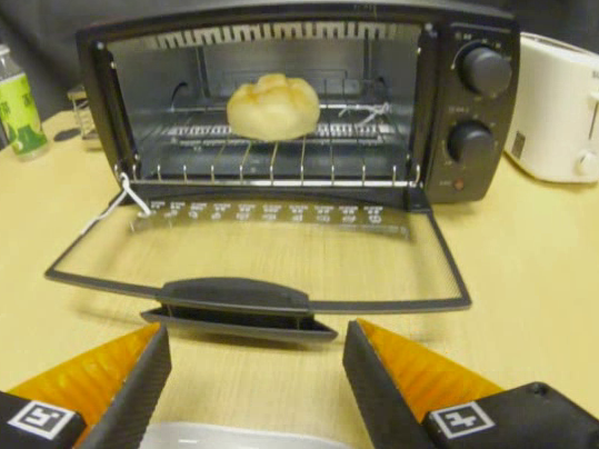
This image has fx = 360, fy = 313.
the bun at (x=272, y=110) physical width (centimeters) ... 7
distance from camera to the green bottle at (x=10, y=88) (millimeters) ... 403
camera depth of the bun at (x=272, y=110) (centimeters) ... 27
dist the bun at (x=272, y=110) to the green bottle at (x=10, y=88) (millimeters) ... 407
